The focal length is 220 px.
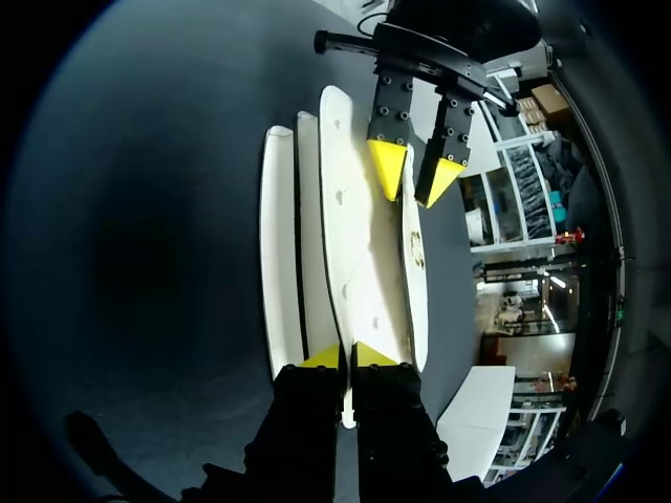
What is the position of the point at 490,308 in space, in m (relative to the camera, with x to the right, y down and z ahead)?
(2.404, 0.822, 3.101)

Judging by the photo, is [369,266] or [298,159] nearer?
[369,266]

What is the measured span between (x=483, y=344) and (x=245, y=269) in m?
4.045

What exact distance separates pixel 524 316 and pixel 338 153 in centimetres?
393.4

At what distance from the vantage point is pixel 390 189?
13.8 cm

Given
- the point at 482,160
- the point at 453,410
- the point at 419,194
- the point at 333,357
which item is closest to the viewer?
the point at 333,357

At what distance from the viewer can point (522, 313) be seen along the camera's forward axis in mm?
2667

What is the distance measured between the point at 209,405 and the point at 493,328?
4.013 metres

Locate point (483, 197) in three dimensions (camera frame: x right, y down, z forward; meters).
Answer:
(1.603, -0.729, 2.169)

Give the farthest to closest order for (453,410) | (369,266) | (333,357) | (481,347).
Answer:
1. (481,347)
2. (453,410)
3. (369,266)
4. (333,357)

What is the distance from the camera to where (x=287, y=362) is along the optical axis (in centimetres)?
13.3

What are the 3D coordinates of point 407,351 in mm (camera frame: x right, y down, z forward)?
(44, 67, 148)

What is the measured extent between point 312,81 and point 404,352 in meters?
0.277

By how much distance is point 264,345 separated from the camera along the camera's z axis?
0.129 meters

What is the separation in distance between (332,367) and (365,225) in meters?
0.078

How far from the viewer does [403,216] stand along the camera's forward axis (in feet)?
0.465

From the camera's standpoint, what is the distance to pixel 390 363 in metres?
0.088

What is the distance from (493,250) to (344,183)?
2.377 meters

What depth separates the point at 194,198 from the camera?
0.340ft

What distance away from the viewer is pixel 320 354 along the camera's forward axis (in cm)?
9.4

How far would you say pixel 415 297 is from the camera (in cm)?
15.2

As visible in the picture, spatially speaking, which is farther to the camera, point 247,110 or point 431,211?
point 431,211

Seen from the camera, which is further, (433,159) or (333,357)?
(433,159)
